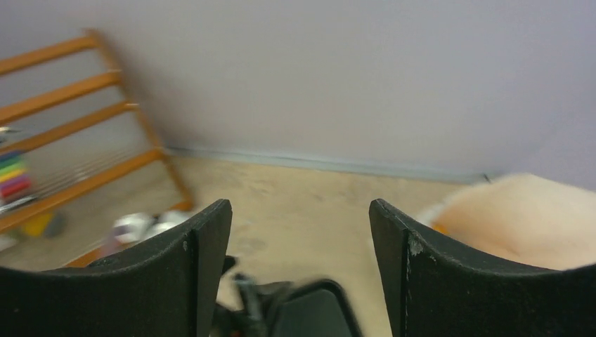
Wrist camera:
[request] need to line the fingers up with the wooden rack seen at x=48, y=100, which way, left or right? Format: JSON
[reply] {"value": "left"}
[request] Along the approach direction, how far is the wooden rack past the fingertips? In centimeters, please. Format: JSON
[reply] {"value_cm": 22.3}
